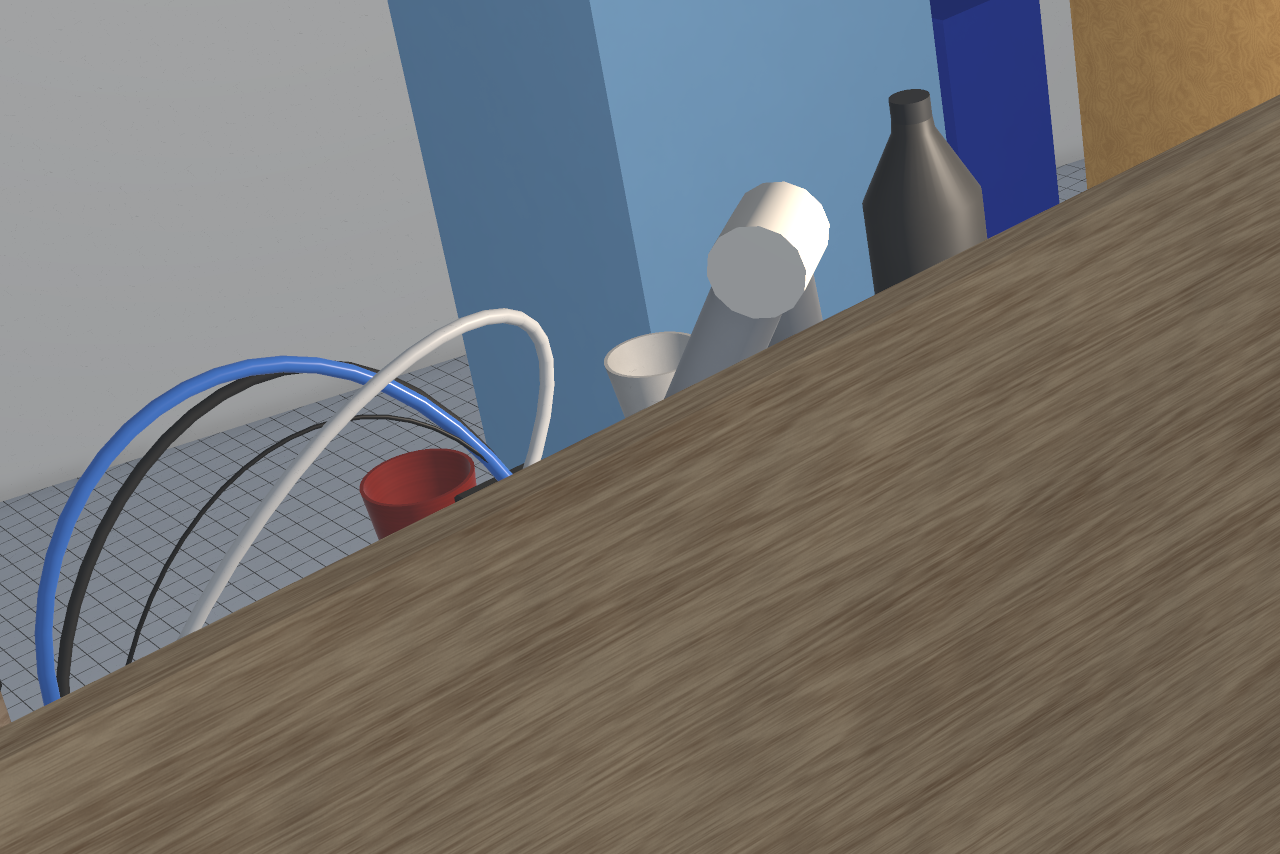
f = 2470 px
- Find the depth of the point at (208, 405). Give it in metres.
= 1.64
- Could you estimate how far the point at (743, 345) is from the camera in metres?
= 1.54
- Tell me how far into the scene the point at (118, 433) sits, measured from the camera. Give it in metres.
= 1.56
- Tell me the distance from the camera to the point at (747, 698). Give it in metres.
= 1.03
